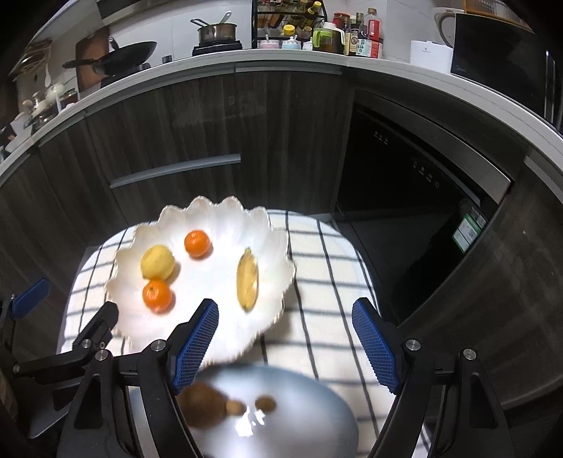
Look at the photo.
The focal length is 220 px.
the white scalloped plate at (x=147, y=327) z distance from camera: 253 millimetres.
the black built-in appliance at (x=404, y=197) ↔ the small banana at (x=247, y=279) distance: 443 millimetres.
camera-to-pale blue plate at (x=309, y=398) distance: 208 millimetres.
